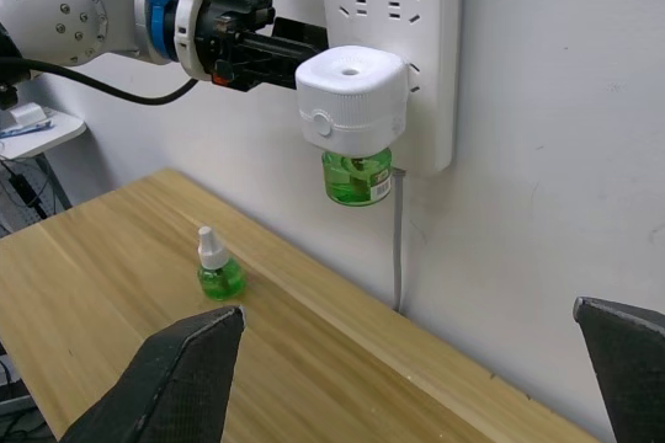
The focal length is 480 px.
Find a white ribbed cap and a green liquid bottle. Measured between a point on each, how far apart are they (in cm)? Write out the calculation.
White ribbed cap: at (352, 87), depth ~ 25.3 cm
Green liquid bottle: at (358, 182), depth ~ 30.1 cm
Difference in the image plane ~ 4.2 cm
Depth difference = 30.1 - 25.3 = 4.8 cm
Total distance = sqrt(difference in the image plane**2 + depth difference**2) = sqrt(4.2**2 + 4.8**2) = 6.4 cm
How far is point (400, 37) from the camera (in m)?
0.297
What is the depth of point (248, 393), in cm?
44.2
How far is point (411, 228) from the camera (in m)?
0.447
